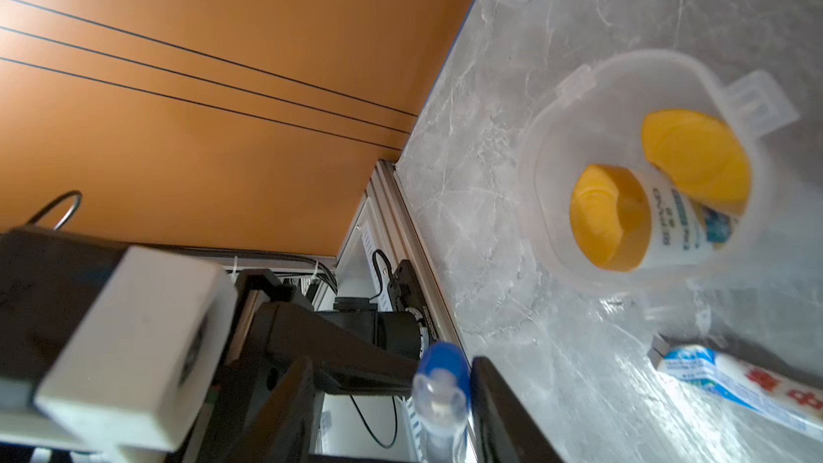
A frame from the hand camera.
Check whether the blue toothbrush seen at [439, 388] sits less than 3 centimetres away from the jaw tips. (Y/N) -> Y.
